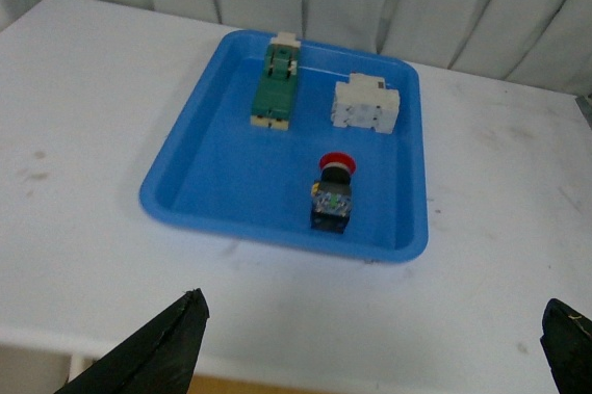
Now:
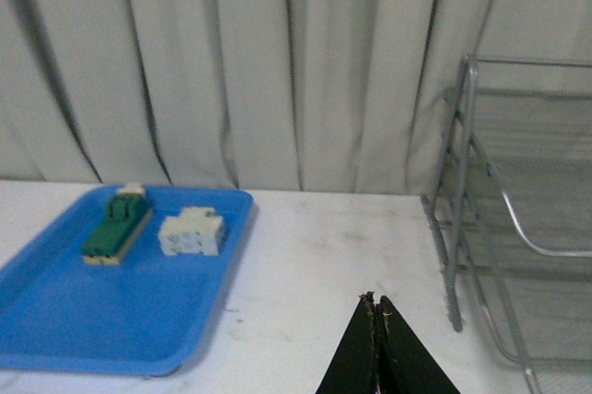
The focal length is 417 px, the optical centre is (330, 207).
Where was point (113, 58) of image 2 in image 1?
out of view
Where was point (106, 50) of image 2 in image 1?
out of view
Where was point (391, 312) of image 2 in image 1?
on the gripper
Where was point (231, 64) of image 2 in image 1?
out of view
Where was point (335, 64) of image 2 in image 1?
out of view
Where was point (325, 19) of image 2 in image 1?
out of view
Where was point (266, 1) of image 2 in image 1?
out of view
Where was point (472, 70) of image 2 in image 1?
out of view
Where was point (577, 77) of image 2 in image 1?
out of view
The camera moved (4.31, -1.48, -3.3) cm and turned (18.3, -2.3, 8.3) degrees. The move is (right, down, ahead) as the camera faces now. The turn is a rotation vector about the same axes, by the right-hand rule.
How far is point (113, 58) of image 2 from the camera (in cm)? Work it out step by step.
Match in image 1: out of view, so can't triangulate
Depth by eye ≈ 57.0 cm
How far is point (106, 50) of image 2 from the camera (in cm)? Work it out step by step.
Match in image 1: out of view, so can't triangulate
Depth by eye ≈ 56.4 cm
